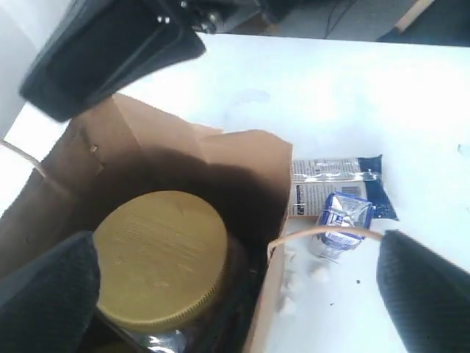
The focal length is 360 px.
- My fingers vs the jar located at (158, 254): how far apart, left to right (cm)?
- 4.8 cm to the left.
- Checking: how far is the brown paper bag located at (250, 157) from my camera right now (cm)?
- 25.5 cm.
- Does the direction the gripper faces take it within 3 cm of the brown paper bag located at (250, 157)?
- Yes.
